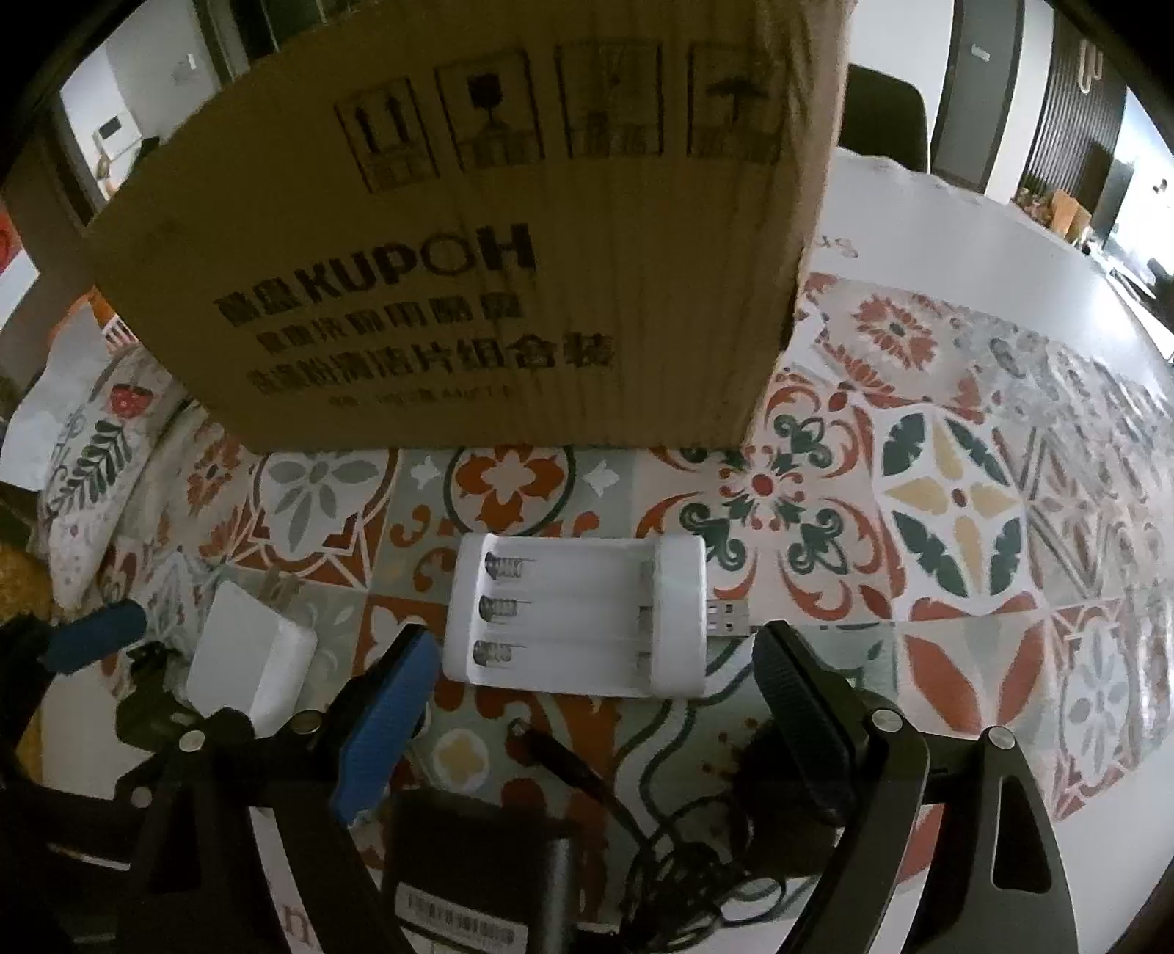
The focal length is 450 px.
Question: Which would a lidar pulse from the camera bounce back from later: the white battery charger or the black power brick at [478, 874]?
Answer: The white battery charger.

Question: Suppose a sound pulse were emitted from the camera. Which would it hit sooner, the black power brick at [478, 874] or the white battery charger?
Answer: The black power brick.

